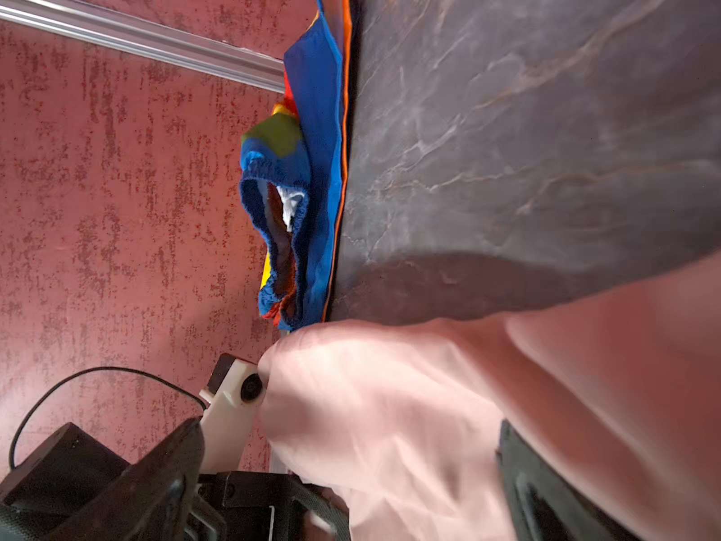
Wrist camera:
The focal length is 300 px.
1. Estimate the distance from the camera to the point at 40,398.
Approximately 45.6 centimeters.
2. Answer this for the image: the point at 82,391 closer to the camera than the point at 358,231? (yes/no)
No.
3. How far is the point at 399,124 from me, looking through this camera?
Approximately 17.7 centimeters.
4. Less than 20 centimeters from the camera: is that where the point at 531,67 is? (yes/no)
Yes.
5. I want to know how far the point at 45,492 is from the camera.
Approximately 19.9 centimeters.
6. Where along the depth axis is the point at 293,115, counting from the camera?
Approximately 32.2 centimeters.
